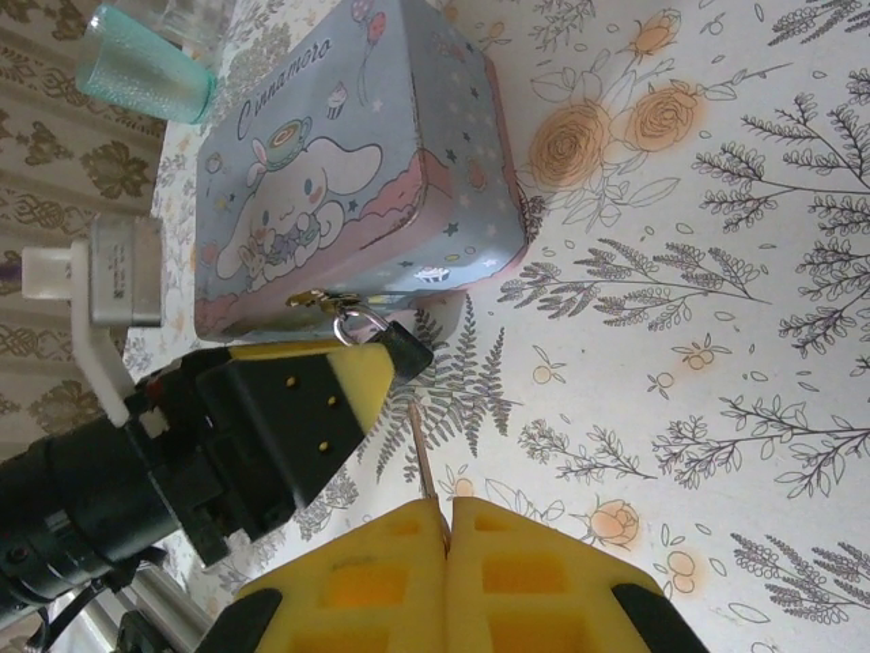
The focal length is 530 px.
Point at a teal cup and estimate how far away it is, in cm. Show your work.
Position in the image: (131, 68)
Endpoints: (132, 108), (159, 35)
Apparent span = √((159 - 132)² + (108 - 35)²) = 78 px
Real span ≈ 6.7 cm
Depth = focal length · real span / apparent span = 530 · 6.7 / 78 = 45.5 cm
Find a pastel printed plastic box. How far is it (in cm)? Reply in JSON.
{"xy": [358, 177], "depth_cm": 21.5}
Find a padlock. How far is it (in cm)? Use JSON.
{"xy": [412, 357], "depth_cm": 25.8}
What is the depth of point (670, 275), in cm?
20.2
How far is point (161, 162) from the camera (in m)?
0.574
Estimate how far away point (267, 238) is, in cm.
25.6
